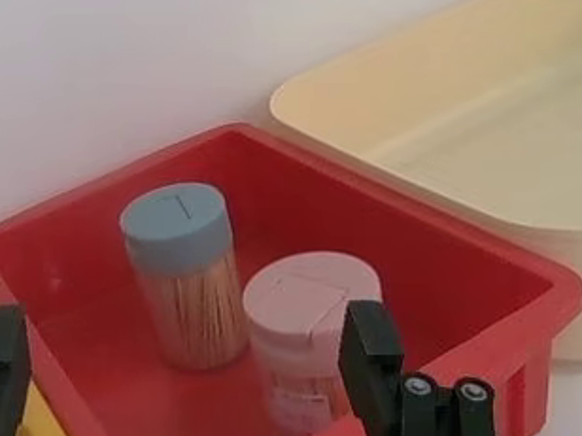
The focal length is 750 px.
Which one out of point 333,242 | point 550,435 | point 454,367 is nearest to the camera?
point 454,367

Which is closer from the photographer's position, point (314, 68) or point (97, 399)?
point (97, 399)

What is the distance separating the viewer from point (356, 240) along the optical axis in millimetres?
396

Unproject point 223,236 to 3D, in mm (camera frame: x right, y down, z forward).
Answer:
(-32, 9, 354)

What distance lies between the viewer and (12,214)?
0.424 meters

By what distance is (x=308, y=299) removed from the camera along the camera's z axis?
11.73 inches

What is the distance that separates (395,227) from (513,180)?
17.9cm

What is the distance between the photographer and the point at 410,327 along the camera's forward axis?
38.1 centimetres

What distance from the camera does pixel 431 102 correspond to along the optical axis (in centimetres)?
57.8

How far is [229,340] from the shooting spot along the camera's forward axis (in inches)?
14.84

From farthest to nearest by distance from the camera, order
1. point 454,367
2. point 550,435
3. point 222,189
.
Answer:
point 222,189, point 550,435, point 454,367

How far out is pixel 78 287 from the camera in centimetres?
43.0

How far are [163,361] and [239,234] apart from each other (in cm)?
11.5

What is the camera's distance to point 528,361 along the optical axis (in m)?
0.295

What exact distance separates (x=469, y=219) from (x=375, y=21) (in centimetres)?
25.2

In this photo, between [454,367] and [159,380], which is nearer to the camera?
[454,367]

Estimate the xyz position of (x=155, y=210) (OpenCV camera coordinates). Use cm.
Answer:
(-6.6, -0.4, 36.1)

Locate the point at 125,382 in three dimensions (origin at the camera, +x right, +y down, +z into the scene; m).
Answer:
(-0.086, 0.086, 0.380)

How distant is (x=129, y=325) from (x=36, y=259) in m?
0.066

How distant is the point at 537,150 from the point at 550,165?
22 millimetres

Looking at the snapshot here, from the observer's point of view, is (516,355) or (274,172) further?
(274,172)

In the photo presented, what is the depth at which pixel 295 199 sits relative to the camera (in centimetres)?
43.1

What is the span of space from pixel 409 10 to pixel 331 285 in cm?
32.8
